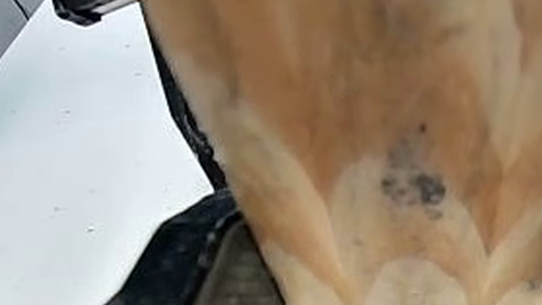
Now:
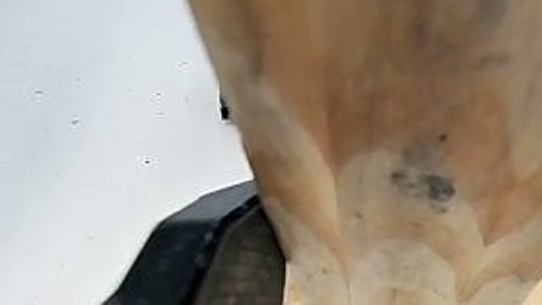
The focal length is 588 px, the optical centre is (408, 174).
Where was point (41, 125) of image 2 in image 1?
[62, 238]
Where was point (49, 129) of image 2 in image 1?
[69, 240]
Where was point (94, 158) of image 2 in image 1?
[110, 260]
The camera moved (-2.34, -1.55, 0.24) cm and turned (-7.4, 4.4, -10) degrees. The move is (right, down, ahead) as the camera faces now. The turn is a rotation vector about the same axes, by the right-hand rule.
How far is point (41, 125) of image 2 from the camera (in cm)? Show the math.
In image 1: (62, 238)
Lens distortion: small
Corrected for the turn = (62, 238) rotated by (7.4, -4.4, 10) degrees = (-2, 95)
Shift in x = -2 − 41 = -43 px
Pixels from centre = -2 − 408 = -410 px
Depth = (focal length × move right − pixels from centre × move ahead) ÷ shift = (588 × (-2.34) − (-410) × 0.24) ÷ (-43) = (-1375.92 − (-98.4)) ÷ (-43) = -1277.52 ÷ (-43) = 29.7 cm
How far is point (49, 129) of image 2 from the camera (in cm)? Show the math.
In image 1: (69, 240)
Lens distortion: small
Corrected for the turn = (69, 240) rotated by (7.4, -4.4, 10) degrees = (6, 99)
Shift in x = 6 − 49 = -43 px
Pixels from centre = 6 − 408 = -402 px
Depth = (focal length × move right − pixels from centre × move ahead) ÷ shift = (588 × (-2.34) − (-402) × 0.24) ÷ (-43) = (-1375.92 − (-96.48)) ÷ (-43) = -1279.44 ÷ (-43) = 29.8 cm
